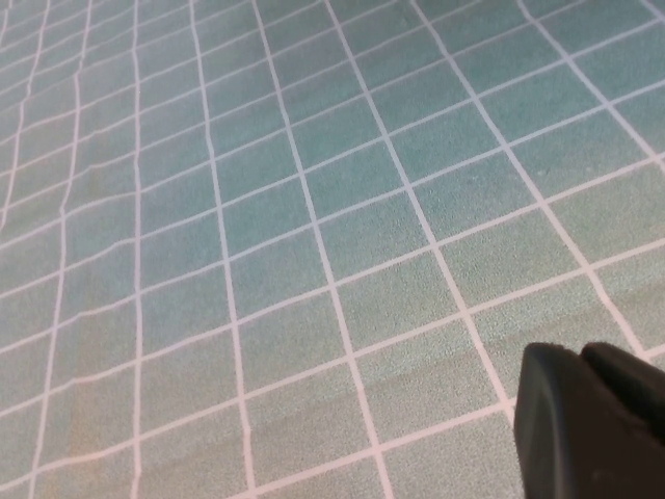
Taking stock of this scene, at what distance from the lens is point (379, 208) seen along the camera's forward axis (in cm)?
28.8

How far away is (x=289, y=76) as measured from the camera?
14.90 inches

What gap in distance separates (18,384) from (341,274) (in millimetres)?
165

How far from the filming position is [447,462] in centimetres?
21.0

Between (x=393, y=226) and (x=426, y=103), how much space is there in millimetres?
79

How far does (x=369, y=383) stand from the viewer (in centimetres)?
23.7

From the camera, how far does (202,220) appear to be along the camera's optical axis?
0.328 metres

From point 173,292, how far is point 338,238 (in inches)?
3.34

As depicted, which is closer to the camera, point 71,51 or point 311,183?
point 311,183

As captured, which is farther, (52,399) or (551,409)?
(52,399)

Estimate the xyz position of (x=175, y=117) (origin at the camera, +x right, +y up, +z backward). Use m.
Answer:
(-0.099, 0.086, -0.395)

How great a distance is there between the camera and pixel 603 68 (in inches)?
11.47

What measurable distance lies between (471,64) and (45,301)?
0.252m

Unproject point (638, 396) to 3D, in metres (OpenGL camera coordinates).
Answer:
(0.045, -0.021, -0.094)

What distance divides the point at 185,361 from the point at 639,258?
0.609ft

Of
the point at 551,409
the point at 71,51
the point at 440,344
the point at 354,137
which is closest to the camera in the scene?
the point at 551,409

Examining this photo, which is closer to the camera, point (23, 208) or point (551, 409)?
point (551, 409)

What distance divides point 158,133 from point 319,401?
0.736ft

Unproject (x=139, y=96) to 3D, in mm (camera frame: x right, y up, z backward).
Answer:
(-130, 107, -425)

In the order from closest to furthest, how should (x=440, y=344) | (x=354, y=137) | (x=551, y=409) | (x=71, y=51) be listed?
(x=551, y=409), (x=440, y=344), (x=354, y=137), (x=71, y=51)

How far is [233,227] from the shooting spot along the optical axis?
316 millimetres

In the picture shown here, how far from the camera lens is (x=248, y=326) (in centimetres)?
27.4

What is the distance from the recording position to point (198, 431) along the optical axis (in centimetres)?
25.2
